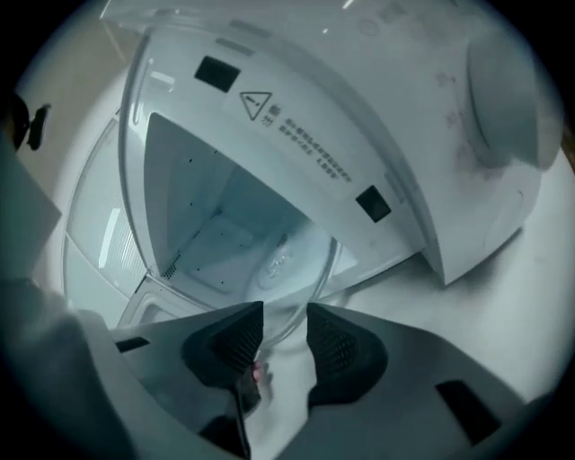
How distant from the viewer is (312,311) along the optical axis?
0.290 ft

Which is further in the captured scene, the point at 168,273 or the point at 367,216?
the point at 168,273

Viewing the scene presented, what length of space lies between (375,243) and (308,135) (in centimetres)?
8.8

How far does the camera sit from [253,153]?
0.067m

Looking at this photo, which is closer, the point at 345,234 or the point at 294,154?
the point at 294,154

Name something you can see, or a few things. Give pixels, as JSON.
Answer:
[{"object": "warning label", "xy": [259, 105]}, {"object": "plate", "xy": [288, 261]}]

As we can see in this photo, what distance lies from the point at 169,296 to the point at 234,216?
10.66 inches

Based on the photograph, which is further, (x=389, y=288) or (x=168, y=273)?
(x=168, y=273)

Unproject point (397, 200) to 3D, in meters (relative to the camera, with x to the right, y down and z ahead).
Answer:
(0.067, -0.022, 0.068)

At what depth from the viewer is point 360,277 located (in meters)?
0.126

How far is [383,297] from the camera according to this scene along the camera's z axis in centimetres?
11.8

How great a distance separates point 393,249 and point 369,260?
0.072 ft

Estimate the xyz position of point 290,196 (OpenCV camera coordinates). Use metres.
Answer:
(0.002, -0.025, 0.082)

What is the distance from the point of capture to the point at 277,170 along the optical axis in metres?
0.072

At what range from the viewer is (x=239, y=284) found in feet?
0.998

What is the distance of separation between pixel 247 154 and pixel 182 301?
291 millimetres

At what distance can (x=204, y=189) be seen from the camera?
0.881 ft

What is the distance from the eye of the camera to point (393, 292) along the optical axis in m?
0.113
